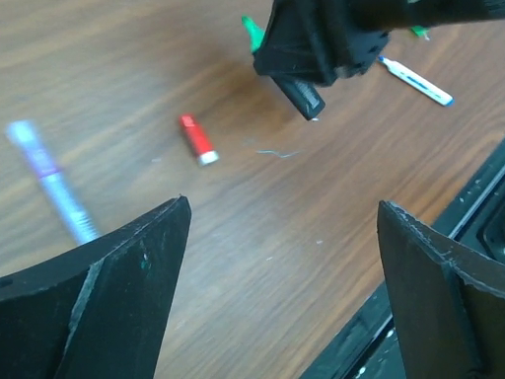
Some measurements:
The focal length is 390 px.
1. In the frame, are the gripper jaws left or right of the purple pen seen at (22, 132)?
right
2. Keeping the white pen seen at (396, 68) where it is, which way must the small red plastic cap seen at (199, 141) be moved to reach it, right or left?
right
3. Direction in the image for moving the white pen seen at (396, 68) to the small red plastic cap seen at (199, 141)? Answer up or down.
down
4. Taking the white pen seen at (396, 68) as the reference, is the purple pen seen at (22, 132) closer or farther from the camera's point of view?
closer
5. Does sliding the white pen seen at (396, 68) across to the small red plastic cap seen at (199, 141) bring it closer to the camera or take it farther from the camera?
closer
